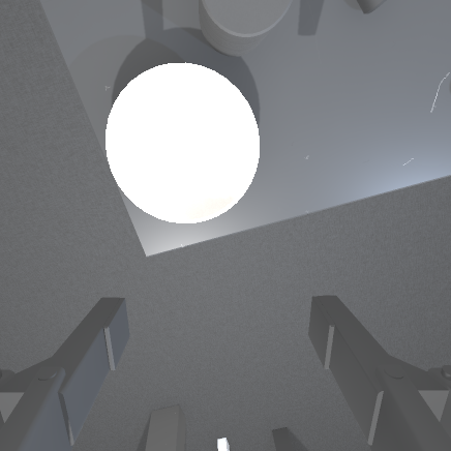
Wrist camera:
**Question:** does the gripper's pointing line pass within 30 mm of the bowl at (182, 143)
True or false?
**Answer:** false

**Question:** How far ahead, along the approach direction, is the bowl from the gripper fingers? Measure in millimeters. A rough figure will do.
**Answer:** 131 mm

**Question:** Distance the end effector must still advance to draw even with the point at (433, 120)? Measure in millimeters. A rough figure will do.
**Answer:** 142 mm

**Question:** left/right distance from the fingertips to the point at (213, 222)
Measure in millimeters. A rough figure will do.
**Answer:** 3 mm left

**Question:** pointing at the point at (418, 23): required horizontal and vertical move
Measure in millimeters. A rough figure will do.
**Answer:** 135 mm right; 145 mm up

